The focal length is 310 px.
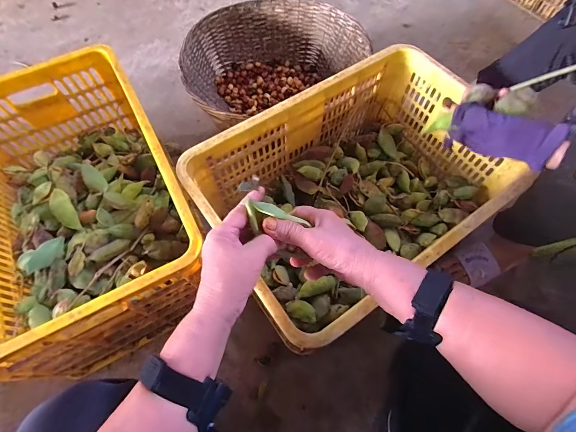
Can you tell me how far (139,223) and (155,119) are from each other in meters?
0.51

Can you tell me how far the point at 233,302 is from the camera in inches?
11.51

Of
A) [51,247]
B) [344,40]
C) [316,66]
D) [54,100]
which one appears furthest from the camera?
[316,66]

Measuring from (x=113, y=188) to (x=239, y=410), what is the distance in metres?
0.54

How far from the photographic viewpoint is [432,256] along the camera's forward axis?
1.563 ft

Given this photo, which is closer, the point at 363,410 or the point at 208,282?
the point at 208,282

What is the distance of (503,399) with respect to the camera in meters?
0.26

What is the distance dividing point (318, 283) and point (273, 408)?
0.28 m

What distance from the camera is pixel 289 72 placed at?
1033mm

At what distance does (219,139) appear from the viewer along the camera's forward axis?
0.59 m

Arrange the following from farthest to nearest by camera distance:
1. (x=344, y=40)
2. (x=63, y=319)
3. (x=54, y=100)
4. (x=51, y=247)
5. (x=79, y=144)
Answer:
(x=344, y=40) → (x=79, y=144) → (x=54, y=100) → (x=51, y=247) → (x=63, y=319)

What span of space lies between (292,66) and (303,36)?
0.10 metres

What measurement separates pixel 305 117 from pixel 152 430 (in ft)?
1.96

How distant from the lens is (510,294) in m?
0.77

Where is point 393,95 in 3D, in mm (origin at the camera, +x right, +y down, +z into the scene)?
(272, -311, 794)

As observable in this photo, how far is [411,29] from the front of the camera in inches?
46.12

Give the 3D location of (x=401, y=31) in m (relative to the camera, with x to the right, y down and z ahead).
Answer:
(0.434, -0.701, 1.171)

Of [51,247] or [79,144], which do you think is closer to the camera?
[51,247]

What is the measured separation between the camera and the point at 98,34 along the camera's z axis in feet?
3.95

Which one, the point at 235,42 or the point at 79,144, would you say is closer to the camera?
the point at 79,144

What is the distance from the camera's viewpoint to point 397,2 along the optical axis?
124.7 centimetres

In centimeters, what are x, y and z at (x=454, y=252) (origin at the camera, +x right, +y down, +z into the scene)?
(40.8, 9.1, 75.5)

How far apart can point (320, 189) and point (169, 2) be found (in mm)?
1146
